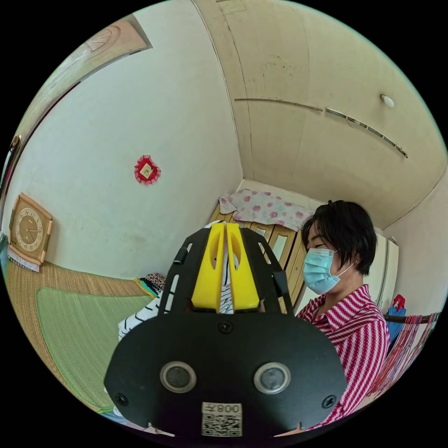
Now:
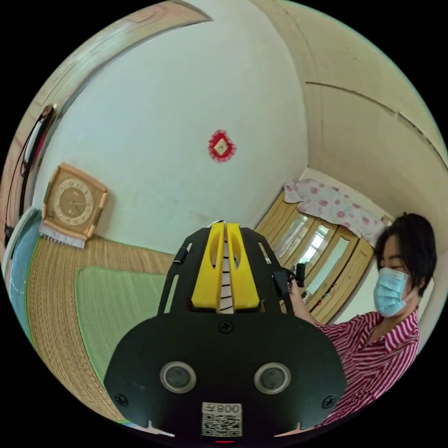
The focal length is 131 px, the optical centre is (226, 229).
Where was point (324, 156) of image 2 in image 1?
[256, 166]
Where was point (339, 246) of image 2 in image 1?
[278, 243]
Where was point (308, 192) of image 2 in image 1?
[241, 201]
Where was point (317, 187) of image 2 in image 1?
[250, 195]
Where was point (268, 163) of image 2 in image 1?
[197, 180]
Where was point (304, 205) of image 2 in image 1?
[239, 213]
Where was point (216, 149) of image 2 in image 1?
[142, 173]
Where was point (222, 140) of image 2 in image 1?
[147, 164]
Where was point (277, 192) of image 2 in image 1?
[214, 206]
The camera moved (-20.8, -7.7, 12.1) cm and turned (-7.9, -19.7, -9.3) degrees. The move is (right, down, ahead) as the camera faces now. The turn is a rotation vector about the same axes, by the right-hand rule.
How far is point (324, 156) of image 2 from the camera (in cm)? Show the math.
Match in image 1: (256, 166)
Lens distortion: too large to triangulate
Depth: about 178.0 cm
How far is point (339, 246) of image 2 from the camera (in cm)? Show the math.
Match in image 1: (278, 243)
Lens distortion: too large to triangulate
Depth: about 140.7 cm
